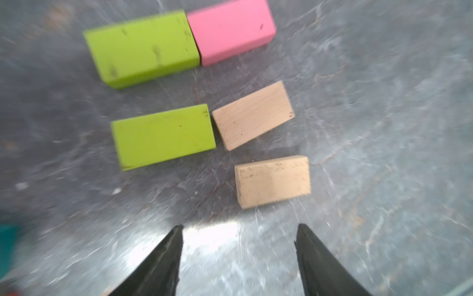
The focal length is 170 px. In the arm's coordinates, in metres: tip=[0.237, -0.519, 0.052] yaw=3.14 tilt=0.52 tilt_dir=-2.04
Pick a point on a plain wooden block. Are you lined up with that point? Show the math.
Plain wooden block: at (250, 116)
Where the gripper would land: (226, 209)
Error right in the picture: about 0.015 m
Error up in the picture: about 0.069 m
Picture right, in the arm's axes = (cos(yaw), sin(yaw)) = (cos(3.14), sin(3.14)) = (-1.000, 0.002)
Picture up, in the arm's axes = (-sin(yaw), cos(yaw)) = (-0.002, -1.000)
Move = error right * picture right + error up * picture up = 0.015 * (-1.000, 0.002) + 0.069 * (-0.002, -1.000) = (-0.015, -0.069) m
Goal = tip + move = (0.237, -0.519) + (-0.015, -0.069) = (0.222, -0.588) m
Length of the move = sqrt((-0.015)^2 + (-0.069)^2) = 0.071 m
Lined up (within 0.02 m)? 0.071 >= 0.02, so no
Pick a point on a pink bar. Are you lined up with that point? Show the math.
Pink bar: at (232, 27)
Where the gripper would land: (226, 209)
Error right in the picture: about 0.002 m
Error up in the picture: about 0.127 m
Picture right, in the arm's axes = (cos(yaw), sin(yaw)) = (cos(3.14), sin(3.14)) = (-1.000, 0.002)
Picture up, in the arm's axes = (-sin(yaw), cos(yaw)) = (-0.002, -1.000)
Move = error right * picture right + error up * picture up = 0.002 * (-1.000, 0.002) + 0.127 * (-0.002, -1.000) = (-0.002, -0.127) m
Goal = tip + move = (0.237, -0.519) + (-0.002, -0.127) = (0.235, -0.646) m
Length of the move = sqrt((-0.002)^2 + (-0.127)^2) = 0.127 m
Lined up (within 0.02 m)? 0.127 >= 0.02, so no
